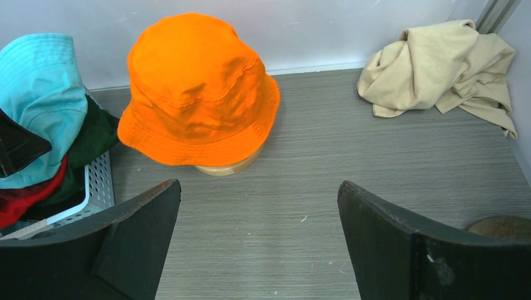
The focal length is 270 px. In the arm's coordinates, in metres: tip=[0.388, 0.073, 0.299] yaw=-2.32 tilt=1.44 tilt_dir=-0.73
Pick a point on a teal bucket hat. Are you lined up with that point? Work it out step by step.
Teal bucket hat: pixel (43, 100)
Going straight down, the gripper lands at: (290, 269)
Offset right in the picture ≈ -0.327 m
Offset up in the picture ≈ 0.206 m
Picture right, in the arm's axes = (cos(yaw), sin(yaw)) = (cos(-2.32), sin(-2.32)) = (-0.681, -0.732)
Picture up, in the arm's axes = (-sin(yaw), cos(yaw)) = (0.732, -0.681)
Move = offset right × picture right + offset up × picture up = -0.327 × (-0.681, -0.732) + 0.206 × (0.732, -0.681) = (0.373, 0.099) m
Goal = tip + move = (0.388, 0.073) + (0.373, 0.099) = (0.761, 0.172) m
Distance to move = √(0.373² + 0.099²) = 0.386 m
Lined up (within 0.02 m)? 0.386 ≥ 0.02, so no
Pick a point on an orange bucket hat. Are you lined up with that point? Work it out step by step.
Orange bucket hat: pixel (198, 119)
Going straight down, the gripper lands at: (290, 269)
Offset right in the picture ≈ -0.094 m
Offset up in the picture ≈ 0.154 m
Picture right, in the arm's axes = (cos(yaw), sin(yaw)) = (cos(-2.32), sin(-2.32)) = (-0.681, -0.732)
Picture up, in the arm's axes = (-sin(yaw), cos(yaw)) = (0.732, -0.681)
Move = offset right × picture right + offset up × picture up = -0.094 × (-0.681, -0.732) + 0.154 × (0.732, -0.681) = (0.177, -0.036) m
Goal = tip + move = (0.388, 0.073) + (0.177, -0.036) = (0.565, 0.037) m
Distance to move = √(0.177² + (-0.036)²) = 0.181 m
Lined up (within 0.02 m)? 0.181 ≥ 0.02, so no
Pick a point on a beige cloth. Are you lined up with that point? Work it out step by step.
Beige cloth: pixel (439, 69)
Going straight down, the gripper lands at: (290, 269)
Offset right in the picture ≈ 0.260 m
Offset up in the picture ≈ 0.272 m
Picture right, in the arm's axes = (cos(yaw), sin(yaw)) = (cos(-2.32), sin(-2.32)) = (-0.681, -0.732)
Picture up, in the arm's axes = (-sin(yaw), cos(yaw)) = (0.732, -0.681)
Move = offset right × picture right + offset up × picture up = 0.260 × (-0.681, -0.732) + 0.272 × (0.732, -0.681) = (0.022, -0.376) m
Goal = tip + move = (0.388, 0.073) + (0.022, -0.376) = (0.410, -0.303) m
Distance to move = √(0.022² + (-0.376)²) = 0.377 m
Lined up (within 0.02 m)? 0.377 ≥ 0.02, so no
